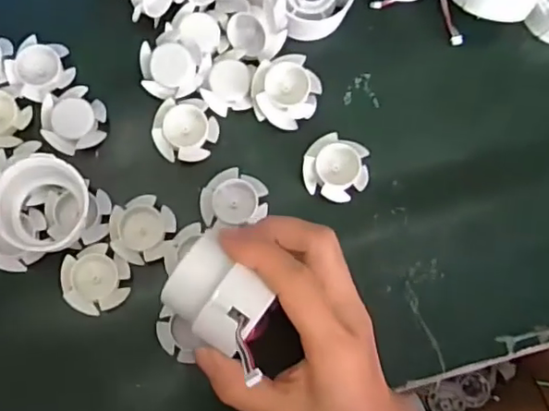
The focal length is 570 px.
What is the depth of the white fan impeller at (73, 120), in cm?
36.1
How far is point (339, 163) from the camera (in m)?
0.35
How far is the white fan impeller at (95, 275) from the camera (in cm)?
34.5
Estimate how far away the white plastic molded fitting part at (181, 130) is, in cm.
36.1
